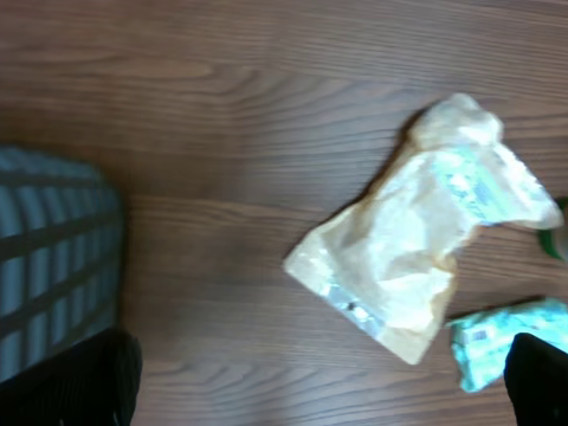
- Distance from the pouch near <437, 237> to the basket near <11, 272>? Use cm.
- 29.7 centimetres
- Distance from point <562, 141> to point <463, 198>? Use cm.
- 15.1 centimetres
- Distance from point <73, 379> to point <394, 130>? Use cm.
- 33.4 centimetres
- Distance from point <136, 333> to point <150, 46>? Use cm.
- 26.6 centimetres
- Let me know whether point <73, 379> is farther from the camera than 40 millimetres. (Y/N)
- Y
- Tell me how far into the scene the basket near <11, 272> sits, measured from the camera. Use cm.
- 20.8 centimetres
